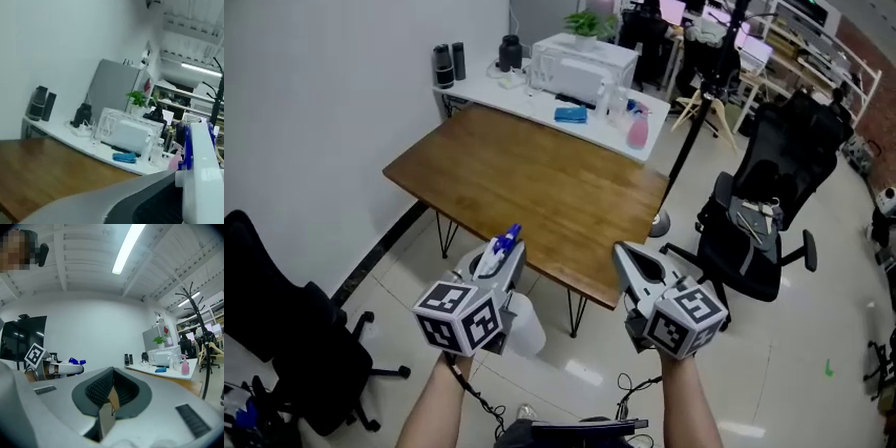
Q: what depth is the surface at (72, 131) at
(in feet) Number only.
A: 3.9
Q: Figure out whether the surface at (213, 34) or the surface at (134, 169) is nearer the camera.
A: surface at (134, 169)
Q: Which one is deeper in the image, the surface at (94, 115) or the surface at (72, 132)?
A: surface at (94, 115)
Q: From the surface at (72, 132), how far is the surface at (177, 10)? (in feet) Number only.
A: 7.4
Q: Distance between the surface at (98, 71) and the surface at (134, 169) please
(in feet) Number only.
A: 3.9
Q: What is the distance between the surface at (72, 131) and the surface at (94, 115), measured point to point? (in feet) Number only.
A: 1.7
